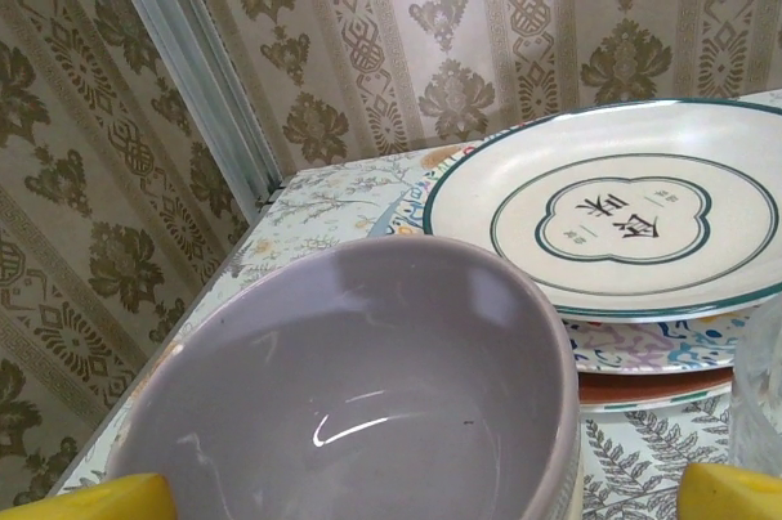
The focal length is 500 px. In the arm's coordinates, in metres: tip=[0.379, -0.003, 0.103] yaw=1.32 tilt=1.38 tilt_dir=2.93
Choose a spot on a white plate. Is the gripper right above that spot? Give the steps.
White plate: pixel (626, 214)
Where the gripper would land: below the picture
Error right in the picture ~ 0.098 m
Error up in the picture ~ 0.180 m
Picture right, in the arm's axes = (cos(yaw), sin(yaw)) = (cos(1.32), sin(1.32)) = (0.248, 0.969)
Picture up, in the arm's axes = (-sin(yaw), cos(yaw)) = (-0.969, 0.248)
Move = error right * picture right + error up * picture up = 0.098 * (0.248, 0.969) + 0.180 * (-0.969, 0.248) = (-0.150, 0.140) m
Target = tip + move = (0.379, -0.003) + (-0.150, 0.140) = (0.229, 0.137) m
Distance to move = sqrt((-0.150)**2 + 0.140**2) = 0.205 m
Lined up (within 0.02 m)? 0.205 >= 0.02, so no
